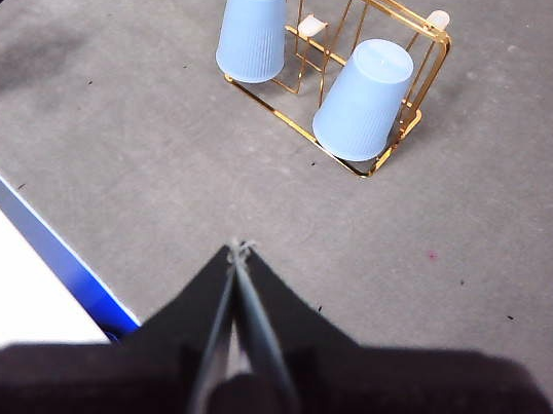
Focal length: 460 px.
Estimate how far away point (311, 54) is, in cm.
61.5
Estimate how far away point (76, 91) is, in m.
0.574
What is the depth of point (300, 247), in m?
0.483
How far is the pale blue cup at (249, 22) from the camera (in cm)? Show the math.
Real span ≈ 6.5 cm
Edge pixels: (222, 21), (283, 25)
Apparent span = √((283 - 222)² + (25 - 21)²) = 61 px
Depth = focal length · real span / apparent span = 460 · 6.5 / 61 = 49.0 cm
